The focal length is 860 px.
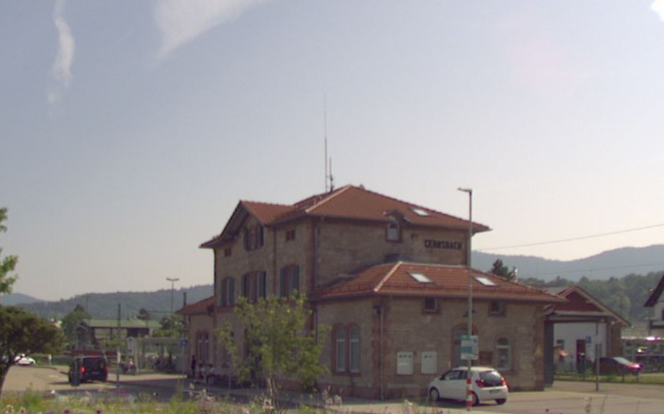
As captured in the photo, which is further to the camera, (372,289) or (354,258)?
(354,258)

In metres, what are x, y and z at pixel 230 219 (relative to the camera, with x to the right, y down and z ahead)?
(-5.82, 0.73, 49.81)

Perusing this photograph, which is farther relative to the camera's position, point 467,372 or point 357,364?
point 357,364

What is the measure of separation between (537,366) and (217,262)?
72.0 ft

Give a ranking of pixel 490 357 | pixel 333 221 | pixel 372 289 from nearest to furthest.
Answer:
pixel 372 289, pixel 490 357, pixel 333 221

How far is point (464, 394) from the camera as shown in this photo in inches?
1353

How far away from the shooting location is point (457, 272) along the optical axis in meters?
41.8

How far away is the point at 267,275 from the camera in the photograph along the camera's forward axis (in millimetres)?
46685

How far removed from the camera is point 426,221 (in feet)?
150

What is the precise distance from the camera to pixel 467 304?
1547 inches

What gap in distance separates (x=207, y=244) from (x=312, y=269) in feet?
46.6

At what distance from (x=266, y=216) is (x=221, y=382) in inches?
371

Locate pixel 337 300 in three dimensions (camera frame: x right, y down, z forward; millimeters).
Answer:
(246, 4225, 39854)

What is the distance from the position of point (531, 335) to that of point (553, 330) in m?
5.94

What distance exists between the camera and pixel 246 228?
49.8m

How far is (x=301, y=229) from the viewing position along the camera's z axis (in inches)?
1718

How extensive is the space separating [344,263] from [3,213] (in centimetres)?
2347

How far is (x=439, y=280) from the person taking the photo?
3978cm

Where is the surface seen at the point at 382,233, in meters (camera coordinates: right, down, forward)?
(2.58, 1.36, 44.75)

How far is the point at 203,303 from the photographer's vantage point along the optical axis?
193ft

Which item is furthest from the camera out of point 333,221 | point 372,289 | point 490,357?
point 333,221

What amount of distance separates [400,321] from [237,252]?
52.6 feet

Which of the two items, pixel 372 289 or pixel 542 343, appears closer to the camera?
pixel 372 289
